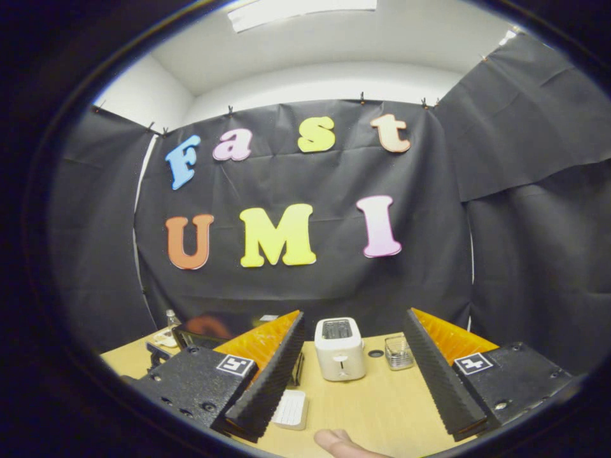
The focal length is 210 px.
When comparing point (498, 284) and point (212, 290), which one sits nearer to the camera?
point (498, 284)

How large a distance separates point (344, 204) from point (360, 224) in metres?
0.128

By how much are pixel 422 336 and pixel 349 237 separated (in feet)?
2.635

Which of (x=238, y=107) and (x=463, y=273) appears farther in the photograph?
(x=238, y=107)

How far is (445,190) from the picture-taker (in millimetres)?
834

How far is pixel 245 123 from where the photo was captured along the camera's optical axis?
1.063 metres

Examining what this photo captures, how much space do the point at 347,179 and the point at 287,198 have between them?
0.295 metres

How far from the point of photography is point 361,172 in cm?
91.8

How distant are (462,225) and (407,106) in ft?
2.992

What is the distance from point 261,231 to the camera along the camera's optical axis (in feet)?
3.100

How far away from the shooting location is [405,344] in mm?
470

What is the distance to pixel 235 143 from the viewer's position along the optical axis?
1032mm

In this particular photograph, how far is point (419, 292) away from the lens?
2.593 feet

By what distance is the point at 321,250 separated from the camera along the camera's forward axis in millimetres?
892

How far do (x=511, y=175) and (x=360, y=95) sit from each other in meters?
1.063

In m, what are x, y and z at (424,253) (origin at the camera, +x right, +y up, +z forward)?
(0.542, -0.129, 0.820)

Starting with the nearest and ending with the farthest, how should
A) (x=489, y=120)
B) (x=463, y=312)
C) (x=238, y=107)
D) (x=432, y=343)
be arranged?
1. (x=432, y=343)
2. (x=489, y=120)
3. (x=463, y=312)
4. (x=238, y=107)

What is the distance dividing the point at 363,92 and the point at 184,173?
1.247m

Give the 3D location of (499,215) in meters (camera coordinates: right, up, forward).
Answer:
(0.772, 0.072, 0.547)

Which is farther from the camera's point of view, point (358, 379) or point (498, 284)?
point (498, 284)

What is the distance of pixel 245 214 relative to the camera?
0.969 m

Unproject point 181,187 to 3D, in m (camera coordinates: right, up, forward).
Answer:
(-0.726, 0.266, 0.999)

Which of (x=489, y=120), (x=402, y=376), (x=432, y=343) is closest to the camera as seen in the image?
(x=432, y=343)
